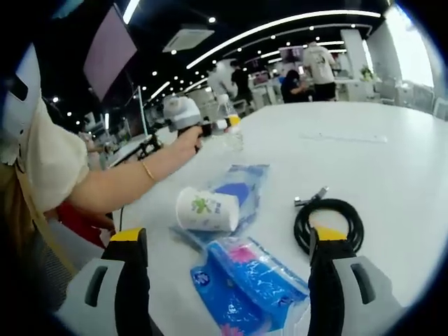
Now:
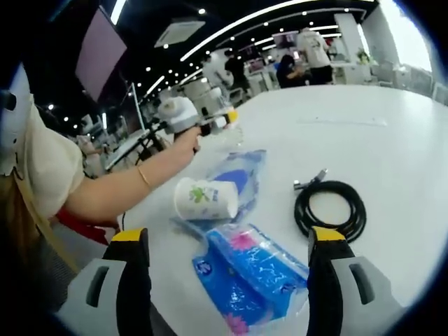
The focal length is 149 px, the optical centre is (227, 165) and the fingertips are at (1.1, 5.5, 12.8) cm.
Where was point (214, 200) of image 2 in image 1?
[217, 212]
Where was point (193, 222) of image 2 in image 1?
[193, 232]
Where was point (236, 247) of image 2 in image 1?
[235, 259]
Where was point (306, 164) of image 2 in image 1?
[308, 181]
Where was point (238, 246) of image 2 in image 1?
[237, 259]
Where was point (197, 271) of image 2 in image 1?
[195, 281]
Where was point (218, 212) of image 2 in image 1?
[219, 224]
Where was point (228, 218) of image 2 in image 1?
[228, 231]
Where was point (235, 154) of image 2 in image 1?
[238, 166]
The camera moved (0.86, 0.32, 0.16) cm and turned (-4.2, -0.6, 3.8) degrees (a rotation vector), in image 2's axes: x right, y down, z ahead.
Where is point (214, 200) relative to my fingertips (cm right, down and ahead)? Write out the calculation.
In image 1: (217, 212)
Lens distortion: small
Without the rotation = (217, 212) rotated by (4.2, 0.6, -3.8) degrees = (221, 201)
Parallax in x = 221 − 214 = 7 px, too small to triangulate
Depth ≈ 19.0 cm
Right of the camera = (x − centre x) × depth ÷ focal length = (214 − 227) × 19.0 ÷ 149 = -1.7 cm
Down from the camera = (y − centre y) × depth ÷ focal length = (200 − 165) × 19.0 ÷ 149 = 4.5 cm
From the fingertips = (right, down, depth) − fingertips = (-1.7, 4.5, 19.0) − (1.1, 5.5, 12.8) = (-2.8, -1.0, 6.2) cm
Would the fingertips close on that exact spot? no
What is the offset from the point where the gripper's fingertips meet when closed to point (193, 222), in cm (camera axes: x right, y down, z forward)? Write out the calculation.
In image 1: (193, 232)
Lens distortion: small
Without the rotation = (193, 232) rotated by (4.2, 0.6, -3.8) degrees = (200, 221)
Parallax in x = 200 − 193 = 7 px, too small to triangulate
Depth ≈ 22.0 cm
Right of the camera ≈ -5.3 cm
Down from the camera ≈ 9.1 cm
From the fingertips = (right, down, depth) − fingertips = (-5.3, 9.1, 22.0) − (1.1, 5.5, 12.8) = (-6.4, 3.6, 9.2) cm
Would the fingertips close on that exact spot? no
